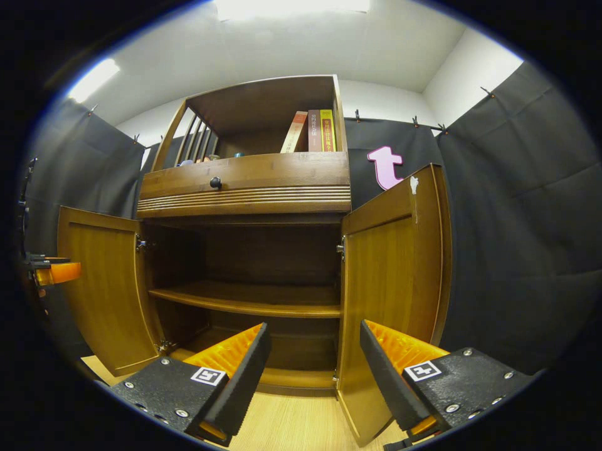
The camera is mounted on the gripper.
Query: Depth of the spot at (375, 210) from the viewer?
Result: The depth is 23.5 centimeters.
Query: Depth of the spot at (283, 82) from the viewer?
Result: The depth is 58.6 centimeters.
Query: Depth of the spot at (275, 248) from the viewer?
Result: The depth is 82.6 centimeters.
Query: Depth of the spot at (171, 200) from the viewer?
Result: The depth is 42.5 centimeters.
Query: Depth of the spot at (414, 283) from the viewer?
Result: The depth is 14.1 centimeters.
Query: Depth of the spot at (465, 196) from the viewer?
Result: The depth is 78.8 centimeters.
